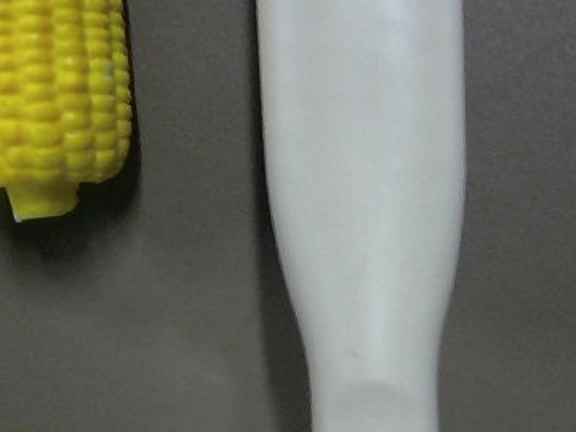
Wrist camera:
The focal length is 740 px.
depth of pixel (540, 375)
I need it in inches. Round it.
9 in
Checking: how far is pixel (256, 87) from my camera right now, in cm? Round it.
22 cm
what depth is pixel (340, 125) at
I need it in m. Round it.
0.12 m
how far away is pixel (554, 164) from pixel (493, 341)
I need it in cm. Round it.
5 cm
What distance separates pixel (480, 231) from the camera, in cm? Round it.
21 cm
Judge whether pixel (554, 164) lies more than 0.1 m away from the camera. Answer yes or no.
Yes
